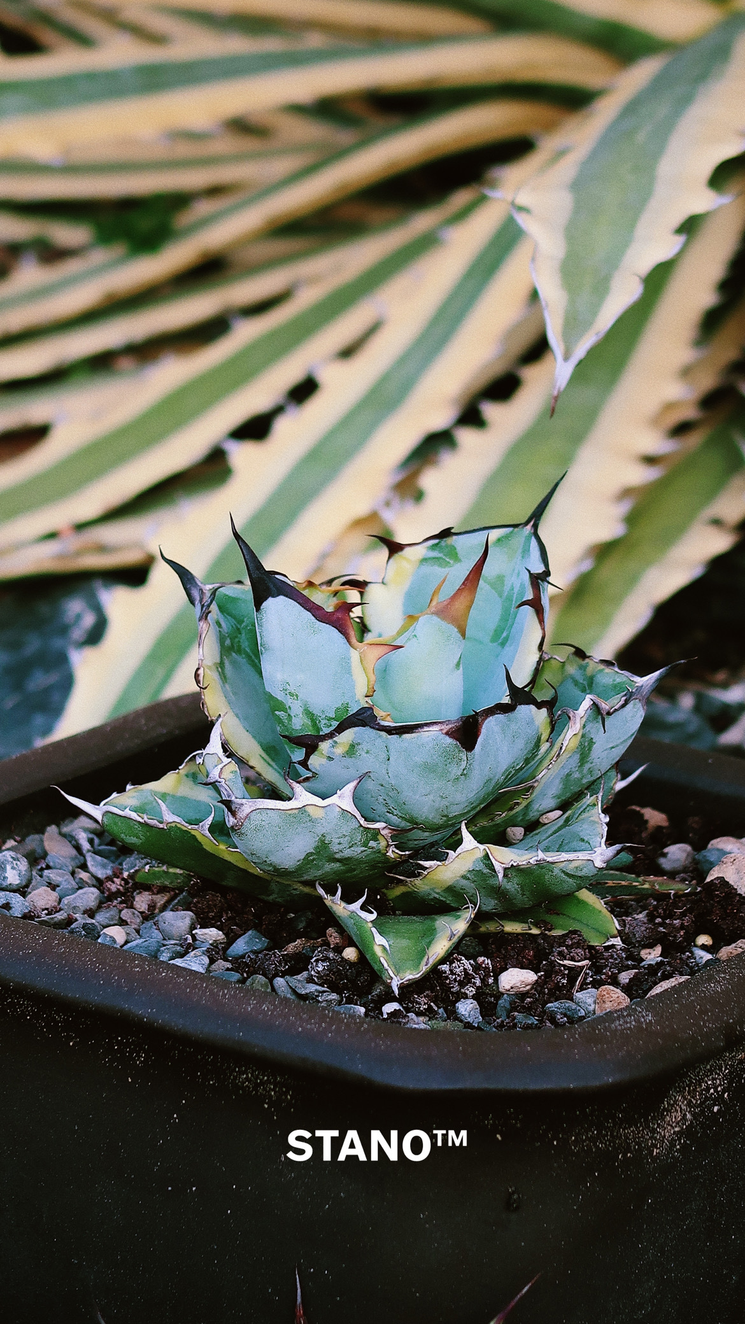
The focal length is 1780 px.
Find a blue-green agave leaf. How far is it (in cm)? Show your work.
Position in the image: (428, 763)
Endpoints: (314, 781), (547, 741)
Apparent span = sqrt((547 - 314)**2 + (781 - 741)**2) = 236 px
True span ~ 5.0 cm
Distance = focal length * true span / apparent span = 1780 * 5.0 / 236 = 37.7 cm
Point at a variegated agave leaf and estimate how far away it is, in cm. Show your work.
Position in the image: (186, 829)
Endpoints: (67, 797), (311, 895)
Apparent span = sqrt((311 - 67)**2 + (895 - 797)**2) = 263 px
True span ~ 6.0 cm
Distance = focal length * true span / apparent span = 1780 * 6.0 / 263 = 40.6 cm
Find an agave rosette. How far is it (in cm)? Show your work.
Position in the image: (397, 745)
Endpoints: (102, 804), (639, 720)
Apparent span = sqrt((639 - 102)**2 + (804 - 720)**2) = 544 px
True span ~ 12.0 cm
Distance = focal length * true span / apparent span = 1780 * 12.0 / 544 = 39.3 cm
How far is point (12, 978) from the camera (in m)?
0.364
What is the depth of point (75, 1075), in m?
0.369
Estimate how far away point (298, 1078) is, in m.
0.345
